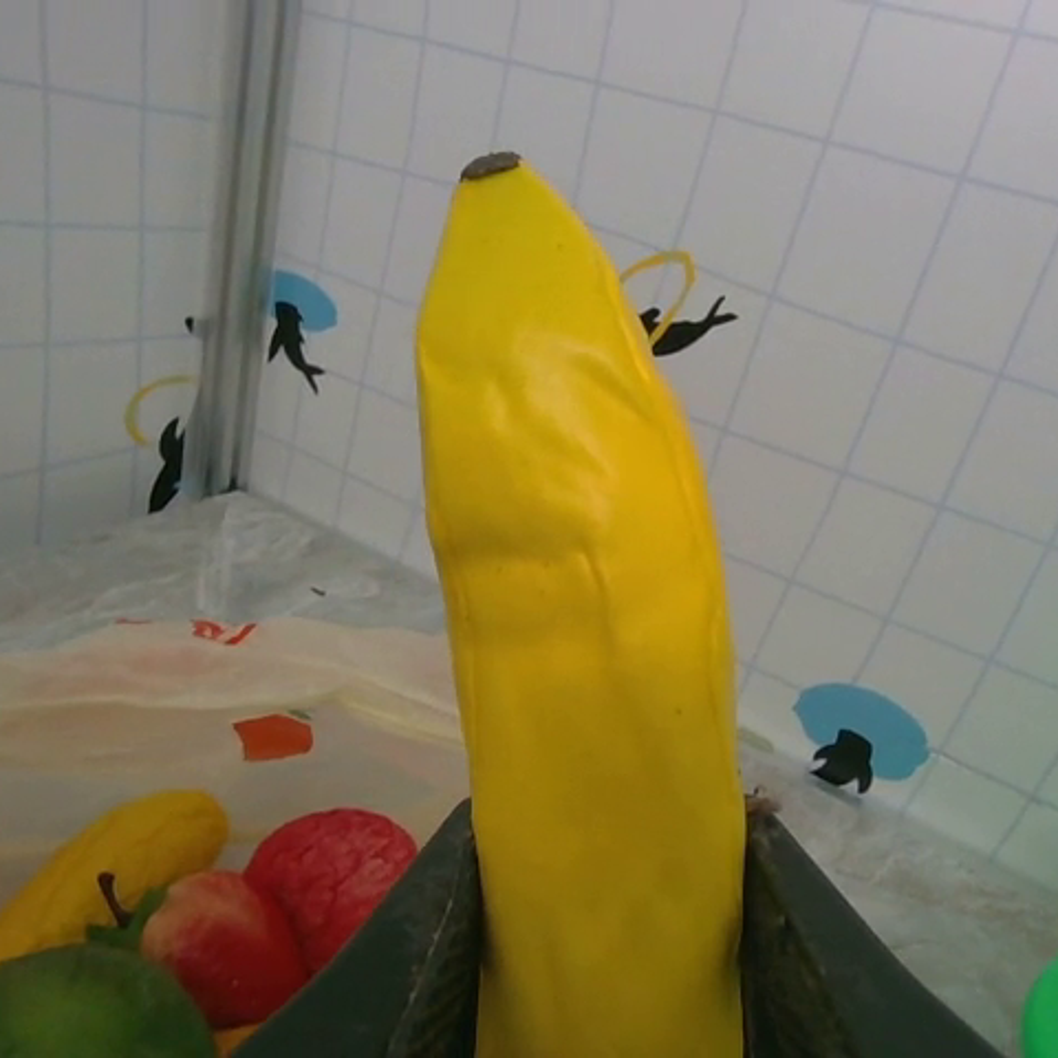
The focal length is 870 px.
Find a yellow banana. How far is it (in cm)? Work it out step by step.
Position in the image: (571, 530)
Opposite edges: (448, 622), (724, 595)
Span in the image = √((724 − 448)² + (622 − 595)²) = 277 px
Physical span ≈ 2.5 cm
Distance = focal length × physical span ÷ span in the image = 870 × 2.5 ÷ 277 = 7.9 cm
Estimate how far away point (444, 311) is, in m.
0.077
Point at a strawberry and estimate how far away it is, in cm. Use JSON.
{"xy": [327, 865], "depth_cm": 32.7}
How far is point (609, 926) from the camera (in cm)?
7.5
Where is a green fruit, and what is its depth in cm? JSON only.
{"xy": [91, 1001], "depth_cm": 23.6}
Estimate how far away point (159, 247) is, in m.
0.638
